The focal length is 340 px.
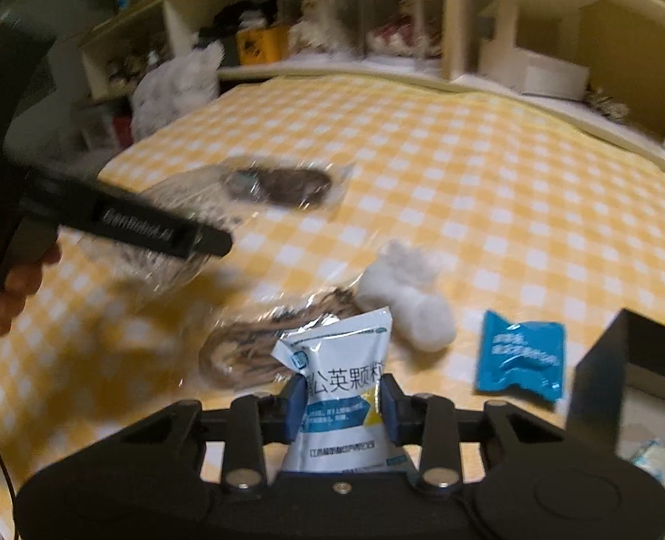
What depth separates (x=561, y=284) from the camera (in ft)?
0.759

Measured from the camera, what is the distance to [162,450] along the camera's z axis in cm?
5.7

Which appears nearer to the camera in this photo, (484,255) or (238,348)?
(238,348)

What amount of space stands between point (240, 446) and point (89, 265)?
13.39 inches

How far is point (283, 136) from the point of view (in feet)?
1.347

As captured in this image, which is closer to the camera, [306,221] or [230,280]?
[230,280]

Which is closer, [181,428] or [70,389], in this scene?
[181,428]

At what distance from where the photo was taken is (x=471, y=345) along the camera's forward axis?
0.700ft

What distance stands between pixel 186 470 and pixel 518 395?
203 millimetres

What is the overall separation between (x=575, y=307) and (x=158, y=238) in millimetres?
281

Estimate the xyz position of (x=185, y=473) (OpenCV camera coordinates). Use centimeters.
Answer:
(-2.8, 3.8, 5.1)

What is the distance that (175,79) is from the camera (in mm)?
618

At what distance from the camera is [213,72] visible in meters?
0.623

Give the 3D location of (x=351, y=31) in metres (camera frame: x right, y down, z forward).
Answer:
(0.035, -0.515, 0.591)

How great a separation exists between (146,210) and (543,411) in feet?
0.802

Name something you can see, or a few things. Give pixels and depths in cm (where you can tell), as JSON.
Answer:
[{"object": "blue packet", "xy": [519, 355], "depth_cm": 19.0}, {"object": "black box", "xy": [627, 368]}]

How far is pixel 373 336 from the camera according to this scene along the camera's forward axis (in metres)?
0.141

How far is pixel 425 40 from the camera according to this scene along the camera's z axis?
1.599 feet
